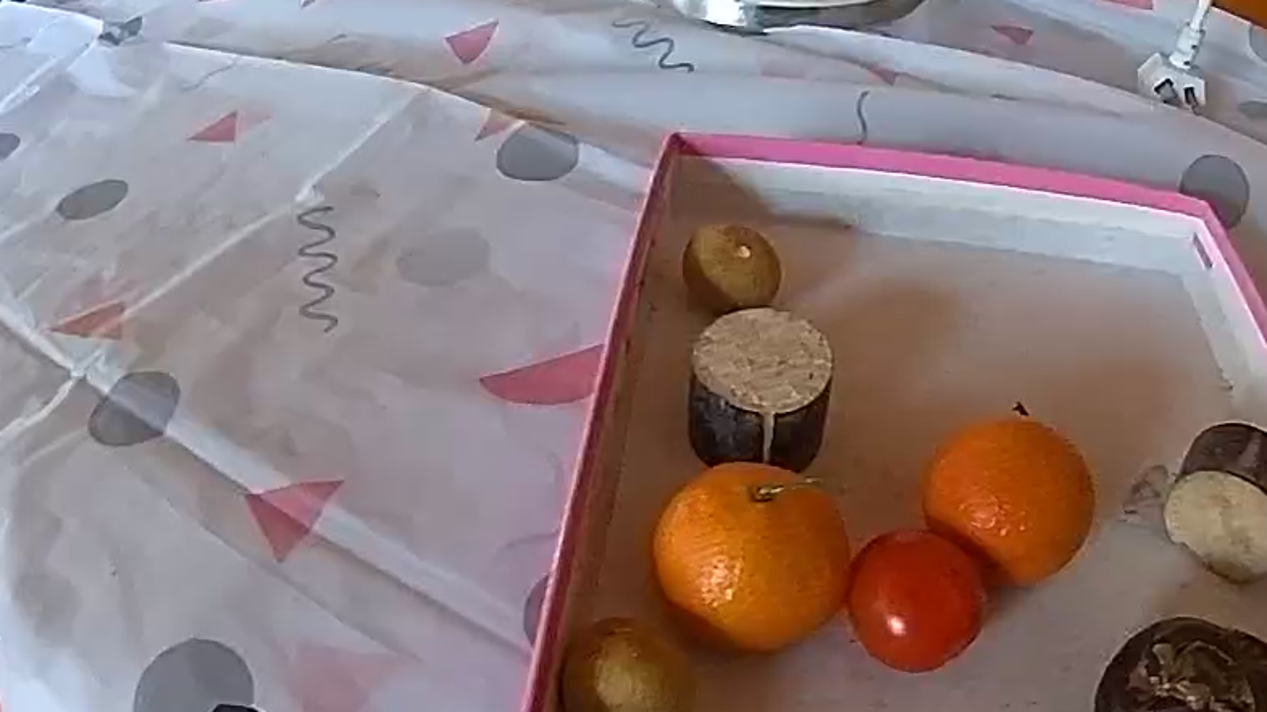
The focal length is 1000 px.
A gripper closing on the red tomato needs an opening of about 29 mm.
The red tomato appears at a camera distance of 197 mm.
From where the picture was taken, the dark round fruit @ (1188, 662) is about 184 mm away.
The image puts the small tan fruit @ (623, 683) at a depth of 178 mm.
